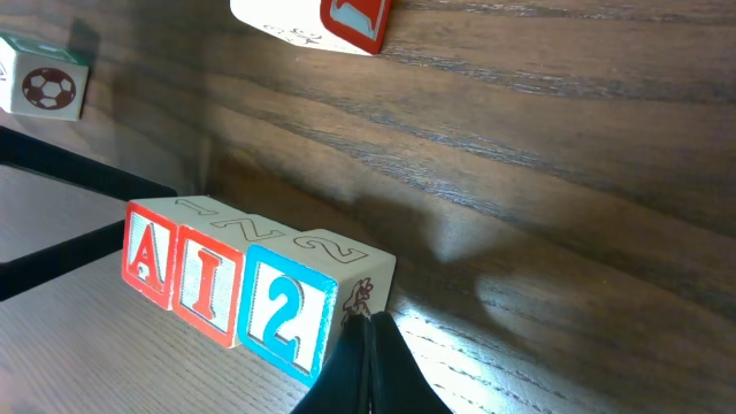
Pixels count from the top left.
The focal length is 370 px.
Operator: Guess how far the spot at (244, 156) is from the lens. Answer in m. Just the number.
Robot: 0.139
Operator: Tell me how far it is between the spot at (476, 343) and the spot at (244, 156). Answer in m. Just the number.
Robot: 0.101
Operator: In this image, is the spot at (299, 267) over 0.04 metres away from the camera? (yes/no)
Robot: yes
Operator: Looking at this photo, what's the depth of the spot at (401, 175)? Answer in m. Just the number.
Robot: 0.107
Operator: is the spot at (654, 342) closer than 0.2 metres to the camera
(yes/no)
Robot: yes
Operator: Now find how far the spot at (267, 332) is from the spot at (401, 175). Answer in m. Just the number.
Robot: 0.056
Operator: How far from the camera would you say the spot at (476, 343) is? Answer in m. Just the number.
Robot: 0.100
